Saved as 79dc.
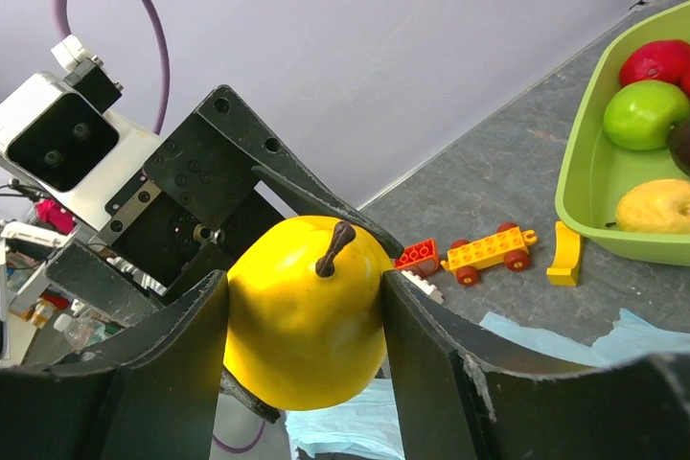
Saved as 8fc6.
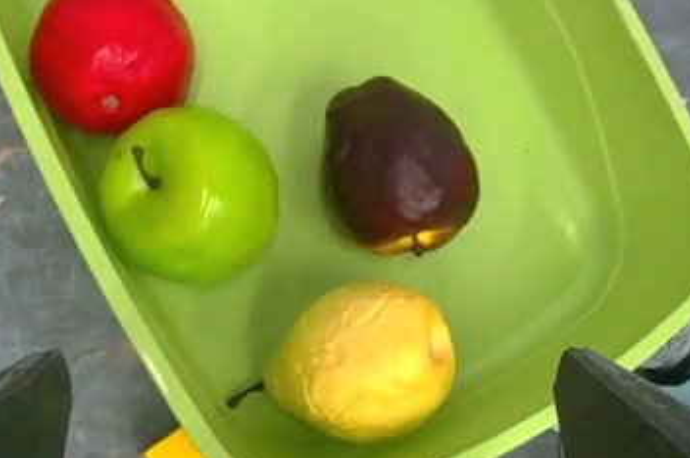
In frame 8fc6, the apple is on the left.
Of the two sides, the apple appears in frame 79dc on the right.
